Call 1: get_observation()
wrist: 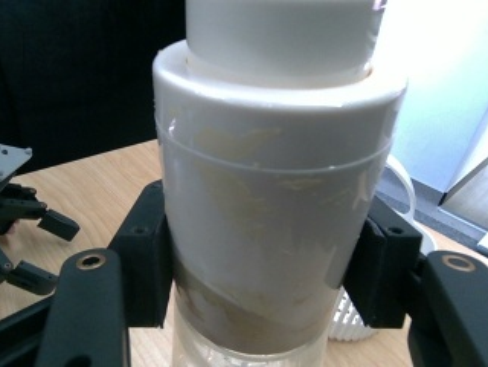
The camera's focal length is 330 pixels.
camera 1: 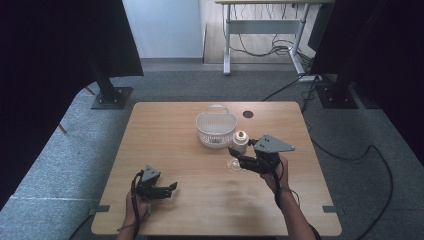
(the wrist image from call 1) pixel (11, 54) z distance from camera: 98 cm.
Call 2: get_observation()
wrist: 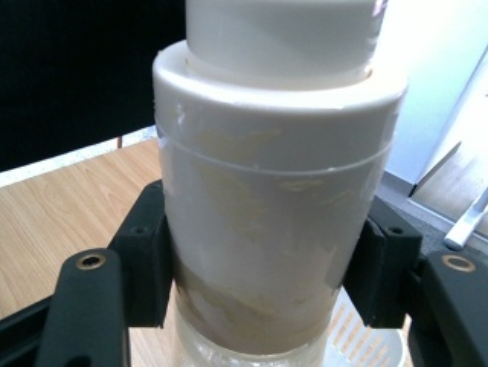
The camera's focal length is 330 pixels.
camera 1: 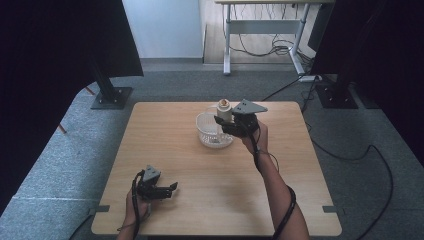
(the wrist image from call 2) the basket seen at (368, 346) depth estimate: 27 cm.
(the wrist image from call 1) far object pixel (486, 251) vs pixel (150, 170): Pixel (486, 251).
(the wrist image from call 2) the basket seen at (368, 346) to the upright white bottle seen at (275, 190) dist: 27 cm.
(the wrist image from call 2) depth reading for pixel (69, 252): 37 cm.
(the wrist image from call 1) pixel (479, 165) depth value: 201 cm.
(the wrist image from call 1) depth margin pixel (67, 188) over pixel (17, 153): 18 cm.
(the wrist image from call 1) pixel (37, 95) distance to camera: 109 cm.
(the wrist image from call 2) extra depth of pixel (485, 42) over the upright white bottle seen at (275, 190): 122 cm.
